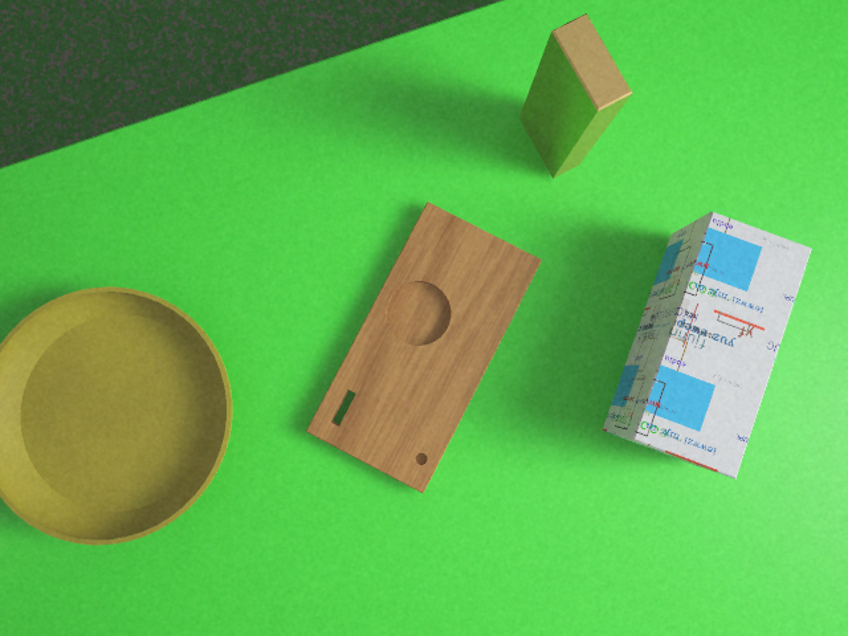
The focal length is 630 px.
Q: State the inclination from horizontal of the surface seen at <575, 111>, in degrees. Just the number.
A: 90
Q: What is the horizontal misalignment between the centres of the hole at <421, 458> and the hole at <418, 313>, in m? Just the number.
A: 0.08
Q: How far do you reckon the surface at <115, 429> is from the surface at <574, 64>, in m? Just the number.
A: 0.30
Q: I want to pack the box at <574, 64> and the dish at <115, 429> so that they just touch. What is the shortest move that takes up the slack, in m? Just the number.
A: 0.21
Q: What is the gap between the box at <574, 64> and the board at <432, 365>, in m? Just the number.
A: 0.05
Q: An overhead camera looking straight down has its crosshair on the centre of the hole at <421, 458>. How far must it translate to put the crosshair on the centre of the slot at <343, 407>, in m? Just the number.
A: 0.05
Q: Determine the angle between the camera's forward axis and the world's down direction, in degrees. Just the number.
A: 5
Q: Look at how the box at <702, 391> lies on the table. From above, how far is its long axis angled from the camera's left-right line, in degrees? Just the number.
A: 69
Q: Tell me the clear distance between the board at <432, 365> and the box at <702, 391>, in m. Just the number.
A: 0.06
